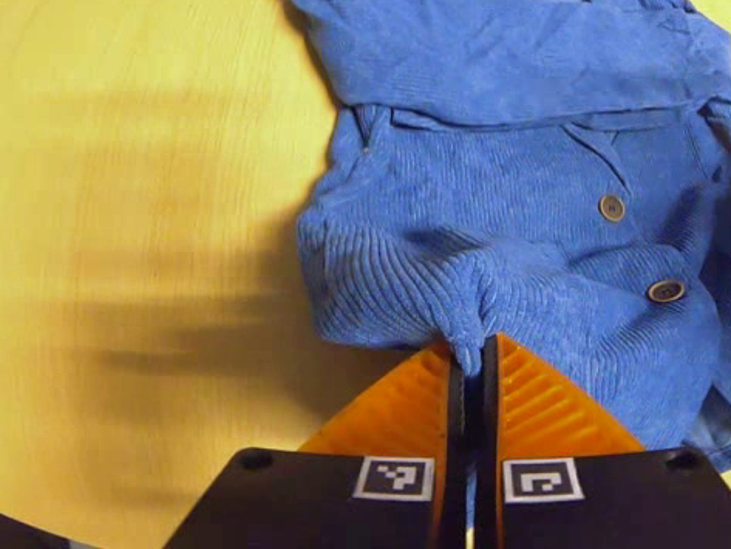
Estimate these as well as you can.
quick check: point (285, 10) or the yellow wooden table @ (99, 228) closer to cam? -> the yellow wooden table @ (99, 228)
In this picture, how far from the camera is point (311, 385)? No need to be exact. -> 288 mm
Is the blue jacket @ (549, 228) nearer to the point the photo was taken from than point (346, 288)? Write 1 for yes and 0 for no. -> 0
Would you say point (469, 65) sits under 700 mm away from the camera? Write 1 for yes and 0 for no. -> 1
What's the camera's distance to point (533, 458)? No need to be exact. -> 90 mm
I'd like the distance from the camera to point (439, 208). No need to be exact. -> 300 mm
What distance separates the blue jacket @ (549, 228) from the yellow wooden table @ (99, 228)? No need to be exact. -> 302 mm
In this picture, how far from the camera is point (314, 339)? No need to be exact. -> 294 mm
